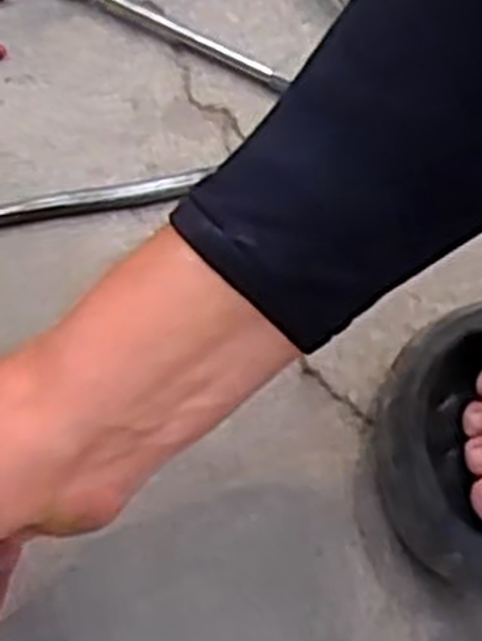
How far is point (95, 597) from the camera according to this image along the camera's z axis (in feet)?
1.490

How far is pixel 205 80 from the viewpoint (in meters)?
0.552

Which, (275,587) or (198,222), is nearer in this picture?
(198,222)

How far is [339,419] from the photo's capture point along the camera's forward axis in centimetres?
49.5

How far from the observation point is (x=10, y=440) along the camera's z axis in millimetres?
312

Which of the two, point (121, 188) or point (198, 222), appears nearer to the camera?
point (198, 222)

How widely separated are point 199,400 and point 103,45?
0.944 feet

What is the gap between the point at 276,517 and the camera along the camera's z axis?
47.9cm

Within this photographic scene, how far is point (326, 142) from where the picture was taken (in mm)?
315

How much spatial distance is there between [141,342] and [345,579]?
19.9 cm

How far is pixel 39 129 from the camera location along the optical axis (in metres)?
0.533

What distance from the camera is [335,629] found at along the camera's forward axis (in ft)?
1.519

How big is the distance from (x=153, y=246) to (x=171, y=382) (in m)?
0.042

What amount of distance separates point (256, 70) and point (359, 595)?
26.7cm

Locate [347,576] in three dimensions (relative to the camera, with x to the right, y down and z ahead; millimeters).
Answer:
(45, 109, 472)

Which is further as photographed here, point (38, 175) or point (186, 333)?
point (38, 175)

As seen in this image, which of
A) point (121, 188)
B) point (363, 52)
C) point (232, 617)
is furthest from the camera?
point (121, 188)

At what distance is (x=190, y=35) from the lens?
22.01 inches

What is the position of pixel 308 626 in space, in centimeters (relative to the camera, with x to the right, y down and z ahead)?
(2.7, 12.8, 46.3)

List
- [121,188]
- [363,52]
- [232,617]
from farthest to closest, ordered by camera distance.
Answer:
[121,188] → [232,617] → [363,52]

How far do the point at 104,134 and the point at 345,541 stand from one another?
231 millimetres

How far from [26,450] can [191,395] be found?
0.054 m

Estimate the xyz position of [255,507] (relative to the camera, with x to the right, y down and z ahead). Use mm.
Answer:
(6, 82, 479)
